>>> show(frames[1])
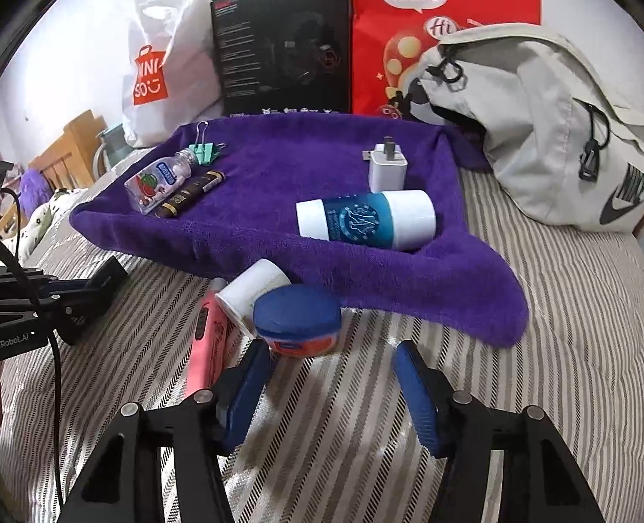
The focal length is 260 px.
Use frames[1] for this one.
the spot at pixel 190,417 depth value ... 2.3 inches
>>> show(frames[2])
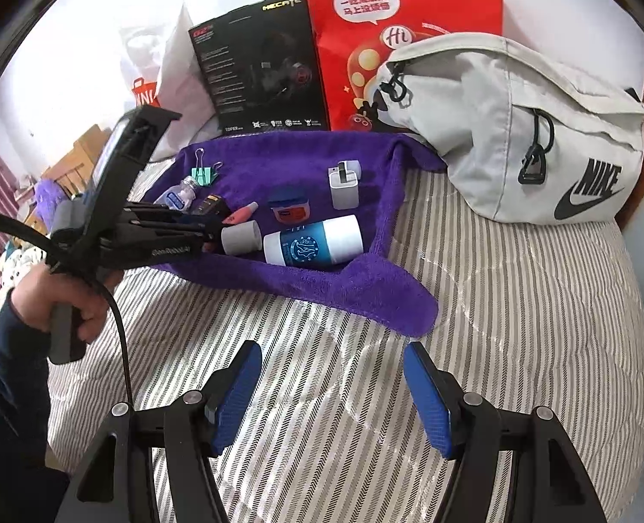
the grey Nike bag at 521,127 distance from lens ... 5.7 inches
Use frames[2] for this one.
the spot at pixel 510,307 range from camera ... 6.8 inches
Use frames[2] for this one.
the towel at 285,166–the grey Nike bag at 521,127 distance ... 10.7 inches
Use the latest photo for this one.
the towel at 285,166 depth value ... 12.7 inches
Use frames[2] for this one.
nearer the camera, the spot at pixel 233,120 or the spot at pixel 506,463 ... the spot at pixel 506,463
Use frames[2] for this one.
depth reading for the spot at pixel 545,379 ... 5.2 inches
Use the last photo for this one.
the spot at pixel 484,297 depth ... 7.2 inches
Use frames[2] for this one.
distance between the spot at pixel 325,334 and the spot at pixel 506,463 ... 6.6 inches
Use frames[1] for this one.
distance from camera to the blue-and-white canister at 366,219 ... 5.3 inches
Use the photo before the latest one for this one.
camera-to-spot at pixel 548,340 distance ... 4.3 inches
